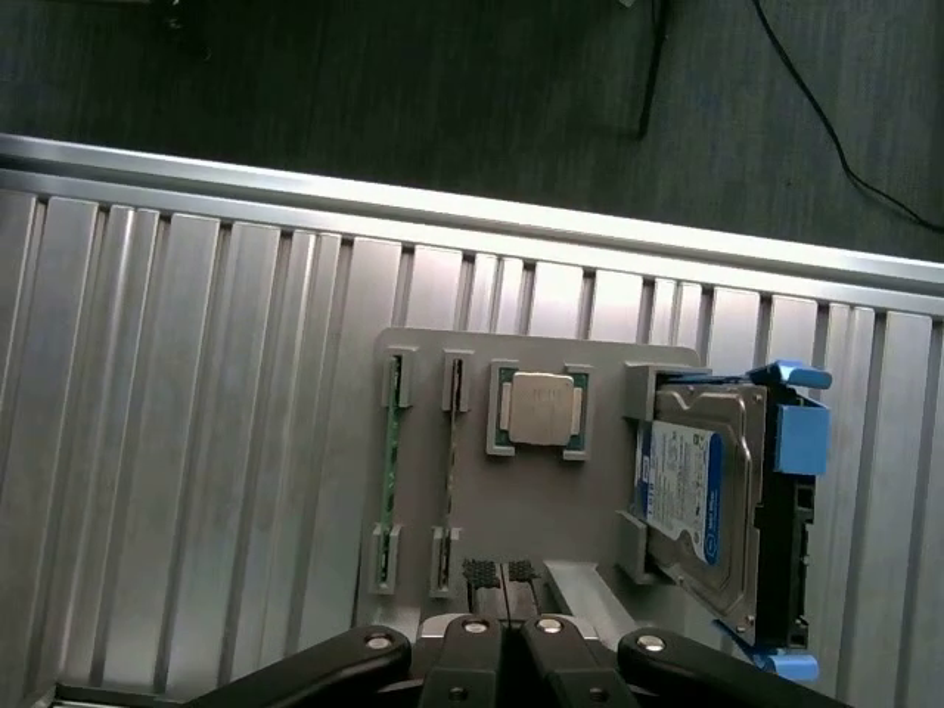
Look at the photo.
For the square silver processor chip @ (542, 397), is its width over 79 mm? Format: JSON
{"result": false}
